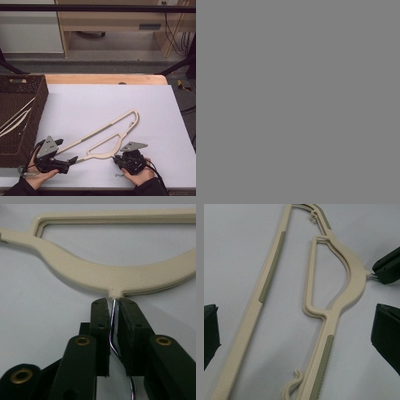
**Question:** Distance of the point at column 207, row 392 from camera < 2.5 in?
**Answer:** Nope.

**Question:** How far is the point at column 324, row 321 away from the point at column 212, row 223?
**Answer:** Around 10.3 in.

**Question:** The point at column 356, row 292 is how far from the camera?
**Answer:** Around 8.4 in.

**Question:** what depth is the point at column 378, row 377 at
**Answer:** Around 6.1 in.

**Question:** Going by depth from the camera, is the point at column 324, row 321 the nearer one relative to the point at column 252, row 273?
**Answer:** Yep.

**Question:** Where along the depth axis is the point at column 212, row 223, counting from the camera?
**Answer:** Around 11.4 in.

